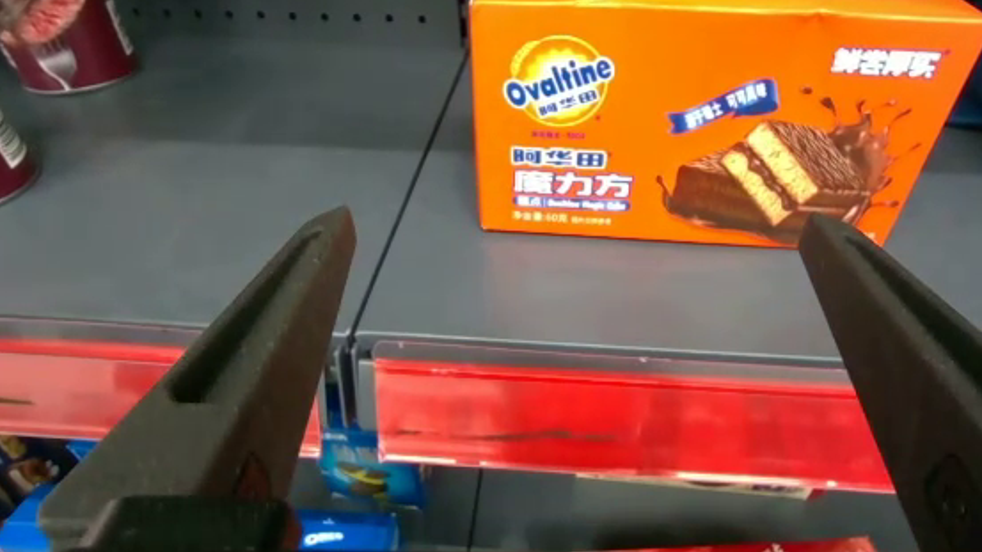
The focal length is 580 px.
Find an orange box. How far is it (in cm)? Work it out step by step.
Pixel: (721, 105)
Edge pixels: (474, 102), (943, 119)
Size in the image = √((943 − 474)² + (119 − 102)²) = 469 px
Physical size ≈ 18.8 cm
Depth = focal length × physical size / size in the image = 580 × 18.8 / 469 = 23.2 cm
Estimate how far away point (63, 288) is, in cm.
23.9
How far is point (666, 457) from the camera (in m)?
0.227
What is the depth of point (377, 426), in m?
0.231
